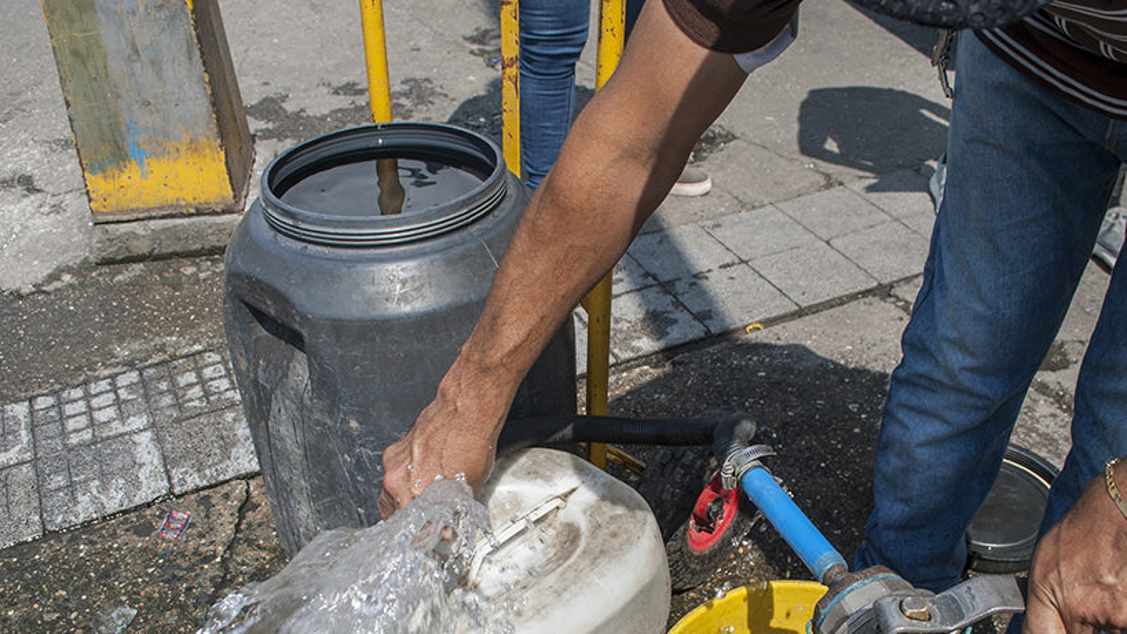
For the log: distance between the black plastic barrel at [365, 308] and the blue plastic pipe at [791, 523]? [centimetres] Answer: 54.1 cm
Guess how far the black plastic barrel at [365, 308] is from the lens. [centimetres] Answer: 140.9 cm
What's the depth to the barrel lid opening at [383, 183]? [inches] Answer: 63.8 in
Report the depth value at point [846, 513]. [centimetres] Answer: 207.3 cm
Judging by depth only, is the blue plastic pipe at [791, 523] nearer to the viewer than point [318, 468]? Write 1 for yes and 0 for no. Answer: 1
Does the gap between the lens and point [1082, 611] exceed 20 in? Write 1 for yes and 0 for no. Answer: 1
